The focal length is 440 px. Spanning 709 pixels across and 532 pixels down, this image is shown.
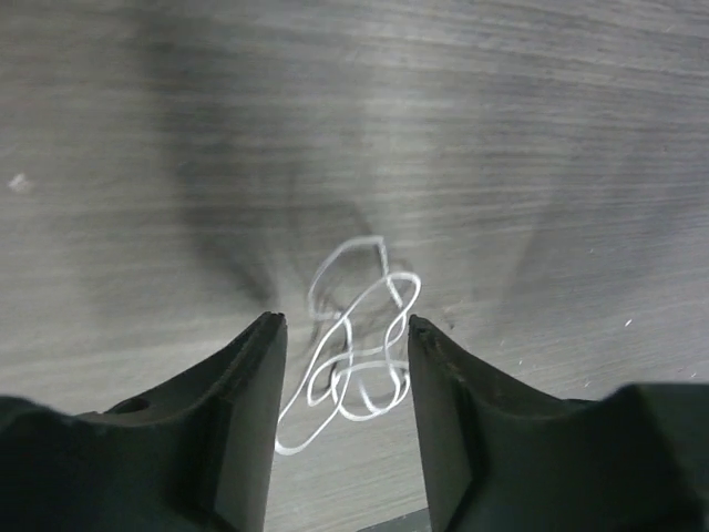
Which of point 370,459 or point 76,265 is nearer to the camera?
point 76,265

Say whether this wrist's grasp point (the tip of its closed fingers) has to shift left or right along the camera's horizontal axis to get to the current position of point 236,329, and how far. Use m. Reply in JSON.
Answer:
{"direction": "left", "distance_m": 0.039}

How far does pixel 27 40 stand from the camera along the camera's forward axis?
0.282 ft

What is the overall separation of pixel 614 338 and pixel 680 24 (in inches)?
7.62

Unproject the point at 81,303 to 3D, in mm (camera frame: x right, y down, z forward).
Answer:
(-80, 10, 126)

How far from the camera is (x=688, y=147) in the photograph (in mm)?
183

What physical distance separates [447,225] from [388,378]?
86mm

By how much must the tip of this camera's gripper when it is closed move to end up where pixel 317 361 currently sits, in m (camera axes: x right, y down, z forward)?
(-0.013, 0.021, 0.033)

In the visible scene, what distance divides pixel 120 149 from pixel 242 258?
0.05 m

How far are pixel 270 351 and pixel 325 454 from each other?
13.9 centimetres

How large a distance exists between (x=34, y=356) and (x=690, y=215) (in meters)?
0.29

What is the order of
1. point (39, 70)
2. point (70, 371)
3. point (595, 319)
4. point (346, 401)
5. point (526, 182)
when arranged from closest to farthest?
point (39, 70) → point (70, 371) → point (526, 182) → point (346, 401) → point (595, 319)

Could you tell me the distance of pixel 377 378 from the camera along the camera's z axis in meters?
0.21

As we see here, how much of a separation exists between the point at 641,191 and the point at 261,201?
0.549 feet

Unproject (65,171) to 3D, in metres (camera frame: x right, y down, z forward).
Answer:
(-0.069, -0.023, 0.103)

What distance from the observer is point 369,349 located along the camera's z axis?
0.19 m

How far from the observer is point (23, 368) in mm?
133

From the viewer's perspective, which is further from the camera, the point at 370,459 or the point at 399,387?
the point at 370,459

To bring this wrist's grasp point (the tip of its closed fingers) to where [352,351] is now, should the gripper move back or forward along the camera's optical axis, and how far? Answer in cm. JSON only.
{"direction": "forward", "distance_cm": 3.7}

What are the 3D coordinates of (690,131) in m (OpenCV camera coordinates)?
(0.138, -0.056, 0.177)

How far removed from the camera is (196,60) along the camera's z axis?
0.324ft

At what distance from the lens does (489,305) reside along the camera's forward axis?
202 mm

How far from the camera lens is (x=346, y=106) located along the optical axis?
0.389 feet

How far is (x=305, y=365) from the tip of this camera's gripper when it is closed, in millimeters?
42

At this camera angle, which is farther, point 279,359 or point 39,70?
point 279,359

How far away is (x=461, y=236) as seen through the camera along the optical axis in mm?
167

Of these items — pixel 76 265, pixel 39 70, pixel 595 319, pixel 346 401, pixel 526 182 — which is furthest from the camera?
pixel 595 319
